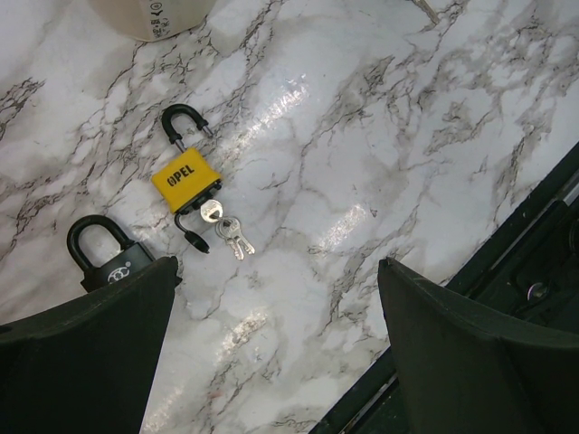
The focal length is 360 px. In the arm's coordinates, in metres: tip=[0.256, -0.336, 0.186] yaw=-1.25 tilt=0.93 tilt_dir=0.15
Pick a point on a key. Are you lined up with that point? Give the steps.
Key: pixel (228, 228)
Where the gripper would land, going straight down: (242, 248)
Error right in the image ≈ -0.012 m
Error up in the image ≈ 0.018 m
Image right, in the arm's axes = (cos(yaw), sin(yaw)) = (cos(-1.25), sin(-1.25)) = (0.315, -0.949)
Image up, in the arm's axes = (-sin(yaw), cos(yaw)) = (0.949, 0.315)
Move = error right × image right + error up × image up = -0.012 × (0.315, -0.949) + 0.018 × (0.949, 0.315) = (0.013, 0.017) m
Target = tip + move = (0.256, -0.336) + (0.013, 0.017) = (0.269, -0.319) m
Distance to move = √(0.013² + 0.017²) = 0.021 m
Lined up (within 0.02 m)? 0.021 ≥ 0.02, so no
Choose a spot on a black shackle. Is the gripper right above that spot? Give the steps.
Black shackle: pixel (91, 221)
Where the gripper would land, going straight down: (242, 248)
Error right in the image ≈ -0.119 m
Error up in the image ≈ 0.024 m
Image right, in the arm's axes = (cos(yaw), sin(yaw)) = (cos(-1.25), sin(-1.25)) = (0.315, -0.949)
Image up, in the arm's axes = (-sin(yaw), cos(yaw)) = (0.949, 0.315)
Move = error right × image right + error up × image up = -0.119 × (0.315, -0.949) + 0.024 × (0.949, 0.315) = (-0.015, 0.120) m
Target = tip + move = (0.256, -0.336) + (-0.015, 0.120) = (0.241, -0.216) m
Distance to move = √((-0.015)² + 0.120²) = 0.121 m
Lined up (within 0.02 m)? 0.121 ≥ 0.02, so no
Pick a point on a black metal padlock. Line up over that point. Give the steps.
Black metal padlock: pixel (136, 258)
Where the gripper would land, going straight down: (242, 248)
Error right in the image ≈ -0.084 m
Error up in the image ≈ -0.006 m
Image right, in the arm's axes = (cos(yaw), sin(yaw)) = (cos(-1.25), sin(-1.25)) = (0.315, -0.949)
Image up, in the arm's axes = (-sin(yaw), cos(yaw)) = (0.949, 0.315)
Move = error right × image right + error up × image up = -0.084 × (0.315, -0.949) + (-0.006) × (0.949, 0.315) = (-0.032, 0.078) m
Target = tip + move = (0.256, -0.336) + (-0.032, 0.078) = (0.224, -0.258) m
Distance to move = √((-0.032)² + 0.078²) = 0.084 m
Already lined up (within 0.02 m)? 0.084 ≥ 0.02, so no
